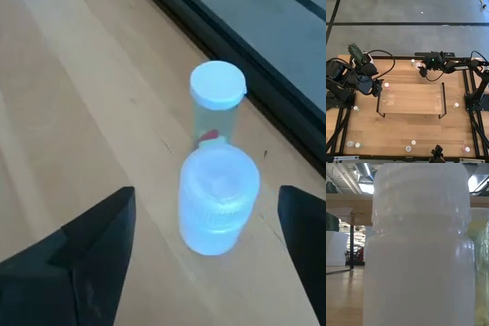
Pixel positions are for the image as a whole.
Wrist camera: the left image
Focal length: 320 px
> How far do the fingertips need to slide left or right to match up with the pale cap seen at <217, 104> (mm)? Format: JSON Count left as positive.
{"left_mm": -5}
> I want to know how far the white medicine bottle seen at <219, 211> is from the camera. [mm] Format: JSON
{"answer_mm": 122}
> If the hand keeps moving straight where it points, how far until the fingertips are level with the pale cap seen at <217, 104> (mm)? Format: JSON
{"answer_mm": 51}
